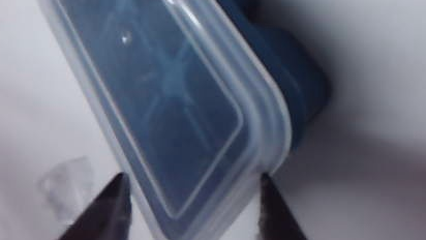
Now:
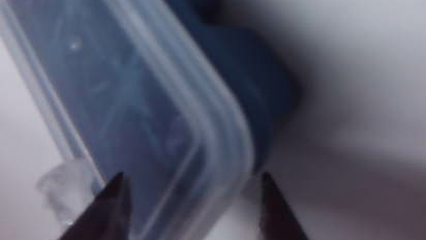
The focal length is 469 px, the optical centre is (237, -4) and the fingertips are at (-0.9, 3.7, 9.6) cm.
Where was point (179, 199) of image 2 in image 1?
[221, 175]
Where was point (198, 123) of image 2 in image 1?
[242, 107]
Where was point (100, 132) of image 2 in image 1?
[144, 120]
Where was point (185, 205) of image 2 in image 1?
[227, 181]
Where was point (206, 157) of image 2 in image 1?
[249, 137]
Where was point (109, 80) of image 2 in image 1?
[155, 71]
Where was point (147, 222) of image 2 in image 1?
[187, 200]
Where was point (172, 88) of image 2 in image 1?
[218, 76]
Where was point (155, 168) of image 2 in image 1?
[196, 150]
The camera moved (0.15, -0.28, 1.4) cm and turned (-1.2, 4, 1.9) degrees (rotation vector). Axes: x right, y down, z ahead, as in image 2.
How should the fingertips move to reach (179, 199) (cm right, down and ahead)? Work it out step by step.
In image 1: (221, 175)
Lens distortion: small
Corrected for the turn = (221, 175) rotated by (1.2, -4, -1.9) degrees = (194, 166)
Parallax in y = 166 - 199 = -33 px
Pixels from centre = 166 - (-4) = 170 px
Depth = (focal length * move down - pixels from centre * move ahead) / parallax = (469 * (-0.28) - 170 * 1.4) / (-33) = (-131.32 - 238) / (-33) = -369.32 / (-33) = 11.2 cm
Right of the camera = (x - centre x) * depth / focal length = (179 - 237) * 11.2 / 469 = -1.4 cm
Down from the camera = (y - centre y) * depth / focal length = (199 - (-4)) * 11.2 / 469 = 4.8 cm
Offset = (right, down, depth) - fingertips = (-1.4, 4.8, 11.2) - (-0.9, 3.7, 9.6) = (-0.5, 1.1, 1.6) cm
Between the fingers? maybe
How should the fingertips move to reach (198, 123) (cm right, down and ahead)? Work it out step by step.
In image 1: (242, 107)
Lens distortion: small
Corrected for the turn = (242, 107) rotated by (1.2, -4, -1.9) degrees = (213, 97)
Parallax in y = 97 - 123 = -26 px
Pixels from centre = 97 - (-4) = 101 px
Depth = (focal length * move down - pixels from centre * move ahead) / parallax = (469 * (-0.28) - 101 * 1.4) / (-26) = (-131.32 - 141.4) / (-26) = -272.72 / (-26) = 10.5 cm
Right of the camera = (x - centre x) * depth / focal length = (198 - 237) * 10.5 / 469 = -0.9 cm
Down from the camera = (y - centre y) * depth / focal length = (123 - (-4)) * 10.5 / 469 = 2.8 cm
Offset = (right, down, depth) - fingertips = (-0.9, 2.8, 10.5) - (-0.9, 3.7, 9.6) = (0.0, -0.9, 0.9) cm
Between the fingers? maybe
